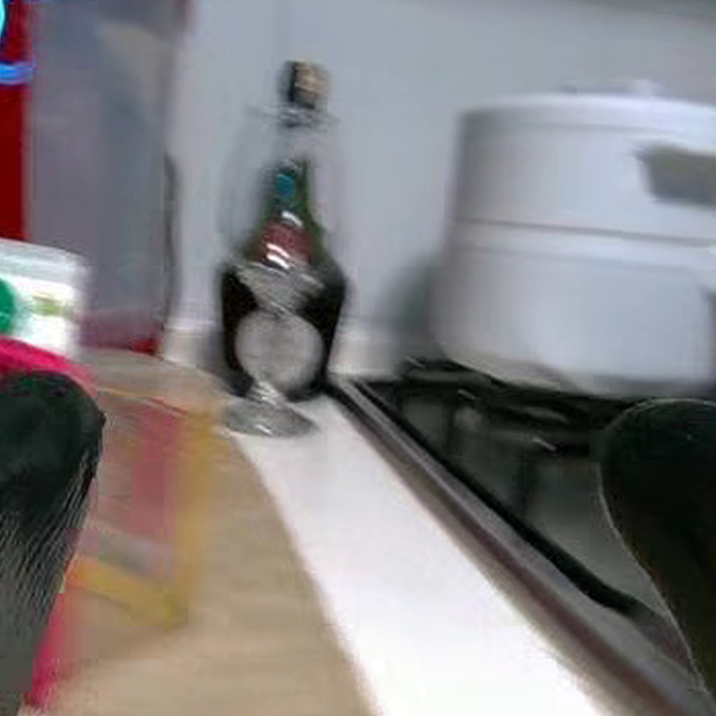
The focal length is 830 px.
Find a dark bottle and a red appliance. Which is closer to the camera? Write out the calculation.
Dark bottle: pixel (283, 232), depth: about 57.6 cm
Red appliance: pixel (11, 35), depth: about 42.3 cm
Depths: 42.3 < 57.6
Closer: red appliance
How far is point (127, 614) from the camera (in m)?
0.255
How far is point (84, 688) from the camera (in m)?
0.227
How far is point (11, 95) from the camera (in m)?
0.428
